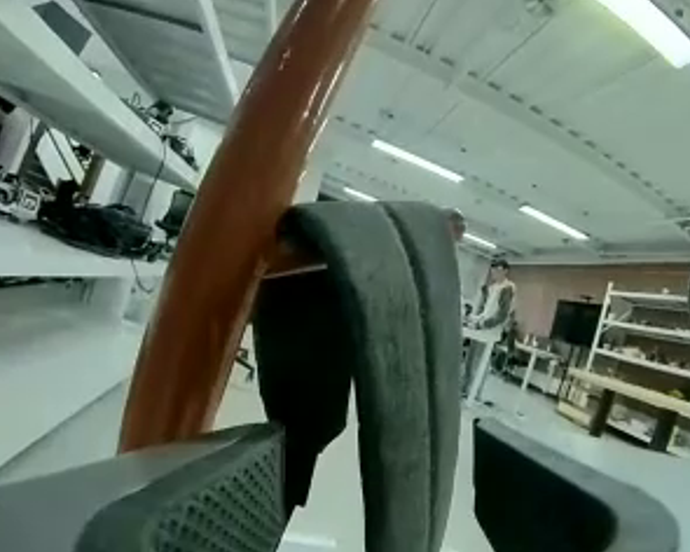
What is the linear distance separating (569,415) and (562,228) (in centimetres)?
254.6

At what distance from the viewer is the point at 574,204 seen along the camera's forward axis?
12.728 ft

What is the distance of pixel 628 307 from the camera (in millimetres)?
3840

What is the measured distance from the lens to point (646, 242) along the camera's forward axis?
152.67 inches

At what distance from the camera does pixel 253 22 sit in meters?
1.45

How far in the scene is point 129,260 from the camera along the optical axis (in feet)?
3.69

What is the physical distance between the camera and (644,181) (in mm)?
2897

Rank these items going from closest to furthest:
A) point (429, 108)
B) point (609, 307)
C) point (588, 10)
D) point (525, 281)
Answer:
point (588, 10) < point (429, 108) < point (609, 307) < point (525, 281)

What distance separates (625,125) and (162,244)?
3435 mm

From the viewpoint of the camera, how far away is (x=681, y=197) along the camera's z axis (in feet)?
9.20

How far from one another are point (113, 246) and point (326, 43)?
1213mm

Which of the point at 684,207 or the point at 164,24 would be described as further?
the point at 684,207

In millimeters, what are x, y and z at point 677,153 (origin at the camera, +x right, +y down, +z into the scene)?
(2920, -1079, 2245)

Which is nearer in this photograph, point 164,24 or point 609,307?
point 164,24

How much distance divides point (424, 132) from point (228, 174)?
4065mm

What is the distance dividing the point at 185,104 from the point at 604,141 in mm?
3389

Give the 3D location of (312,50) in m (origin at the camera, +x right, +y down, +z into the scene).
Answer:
(-0.014, -0.083, 0.117)

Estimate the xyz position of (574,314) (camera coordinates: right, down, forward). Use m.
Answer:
(3.159, 0.567, 4.301)

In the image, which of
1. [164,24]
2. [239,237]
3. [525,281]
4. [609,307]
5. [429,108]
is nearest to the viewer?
[239,237]

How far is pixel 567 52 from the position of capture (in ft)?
6.30

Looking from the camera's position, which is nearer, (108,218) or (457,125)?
(108,218)

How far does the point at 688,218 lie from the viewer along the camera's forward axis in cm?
291.8

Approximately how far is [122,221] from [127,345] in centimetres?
91.9
